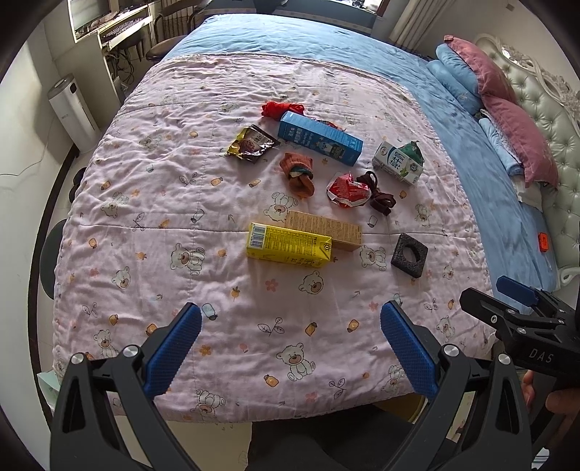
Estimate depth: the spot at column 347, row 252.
0.377 metres

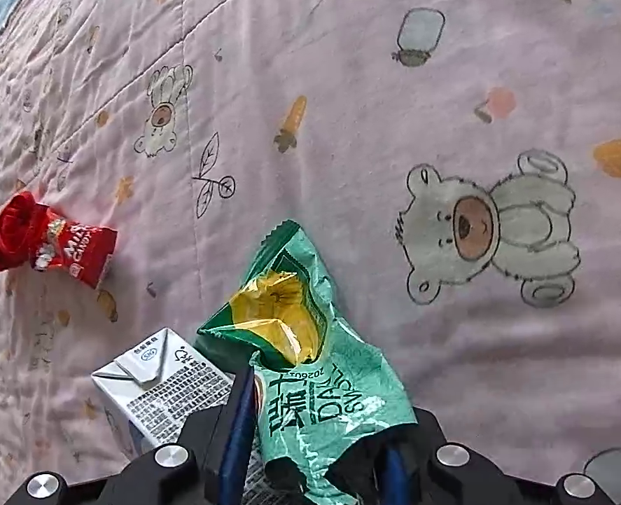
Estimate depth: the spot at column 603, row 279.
0.100 metres

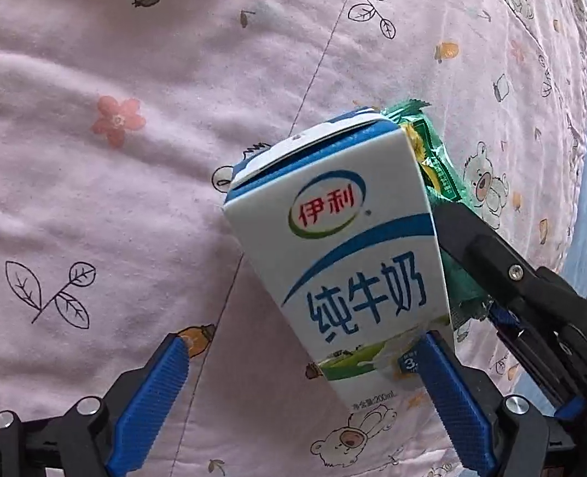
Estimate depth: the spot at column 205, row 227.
0.123 metres

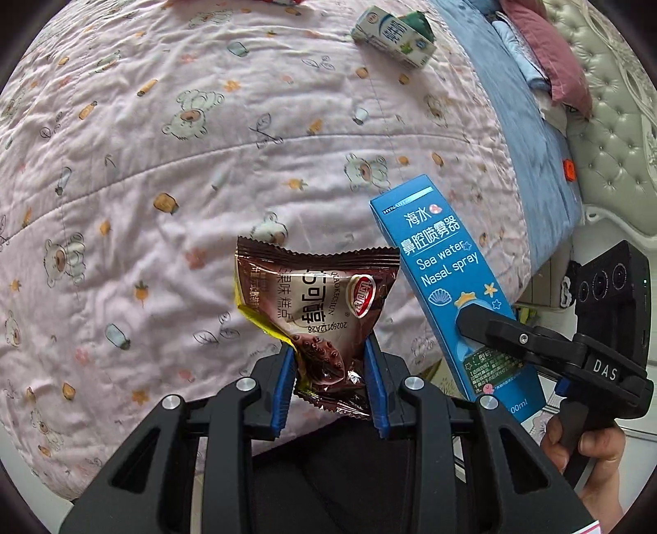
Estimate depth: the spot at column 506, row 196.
0.373 metres

